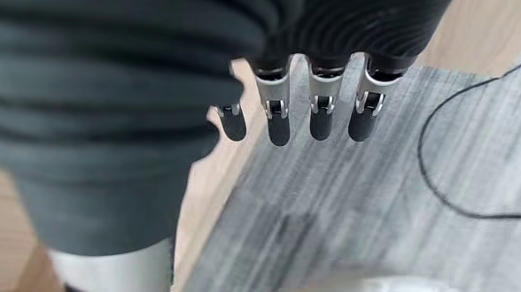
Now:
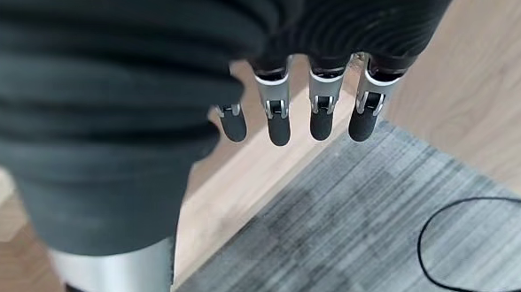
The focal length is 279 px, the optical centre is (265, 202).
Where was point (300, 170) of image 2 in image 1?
[262, 126]
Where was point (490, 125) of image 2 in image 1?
hidden
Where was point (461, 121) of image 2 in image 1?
hidden
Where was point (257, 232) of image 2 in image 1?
[243, 197]
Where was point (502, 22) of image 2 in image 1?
out of view
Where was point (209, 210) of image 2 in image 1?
[190, 190]
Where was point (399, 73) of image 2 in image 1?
on the gripper
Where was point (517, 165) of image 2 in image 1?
[443, 37]
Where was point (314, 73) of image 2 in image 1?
on the gripper
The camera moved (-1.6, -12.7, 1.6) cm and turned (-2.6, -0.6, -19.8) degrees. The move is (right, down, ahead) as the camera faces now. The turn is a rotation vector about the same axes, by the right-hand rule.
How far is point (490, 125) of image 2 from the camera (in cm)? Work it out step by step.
Same point in image 1: hidden, so can't triangulate
Estimated depth ~ 42.5 cm
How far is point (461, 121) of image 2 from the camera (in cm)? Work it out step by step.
Same point in image 1: hidden, so can't triangulate
Estimated depth ~ 45.9 cm
